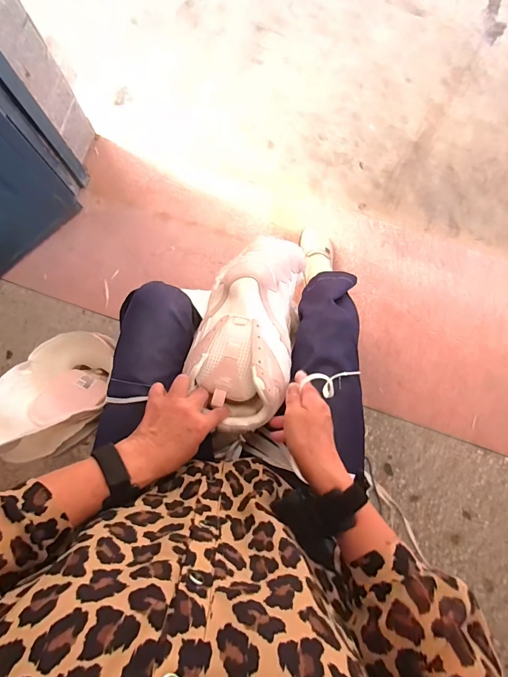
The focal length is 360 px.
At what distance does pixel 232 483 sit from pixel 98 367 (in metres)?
0.357

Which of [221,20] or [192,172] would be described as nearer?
[192,172]

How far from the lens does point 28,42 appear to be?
742mm

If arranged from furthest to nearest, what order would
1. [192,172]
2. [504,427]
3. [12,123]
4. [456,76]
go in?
[456,76], [192,172], [504,427], [12,123]

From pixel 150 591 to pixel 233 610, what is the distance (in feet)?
0.182

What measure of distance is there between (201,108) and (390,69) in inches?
24.61

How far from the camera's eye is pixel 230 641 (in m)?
0.213

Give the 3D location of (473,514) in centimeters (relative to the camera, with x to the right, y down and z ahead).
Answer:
(53.0, 42.5, 88.6)

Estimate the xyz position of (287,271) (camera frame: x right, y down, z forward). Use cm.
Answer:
(5.3, -10.5, 57.1)

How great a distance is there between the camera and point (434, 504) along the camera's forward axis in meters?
0.893

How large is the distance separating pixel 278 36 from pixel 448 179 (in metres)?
0.718

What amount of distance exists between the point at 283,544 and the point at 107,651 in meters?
0.160

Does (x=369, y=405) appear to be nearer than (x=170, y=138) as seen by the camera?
Yes

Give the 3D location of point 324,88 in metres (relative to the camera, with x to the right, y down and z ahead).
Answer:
(0.222, -0.785, 1.141)

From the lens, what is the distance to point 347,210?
1023 millimetres

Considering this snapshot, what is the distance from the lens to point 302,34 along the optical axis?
1180 millimetres

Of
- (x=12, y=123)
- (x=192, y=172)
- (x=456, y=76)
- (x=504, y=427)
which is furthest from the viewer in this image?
(x=456, y=76)

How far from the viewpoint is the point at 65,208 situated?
37.14 inches

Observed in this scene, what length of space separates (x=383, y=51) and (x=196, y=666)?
61.05 inches

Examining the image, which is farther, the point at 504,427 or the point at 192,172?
the point at 192,172

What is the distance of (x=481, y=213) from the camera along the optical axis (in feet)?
3.454

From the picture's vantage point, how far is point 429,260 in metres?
0.997

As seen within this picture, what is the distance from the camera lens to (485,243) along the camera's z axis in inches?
40.60
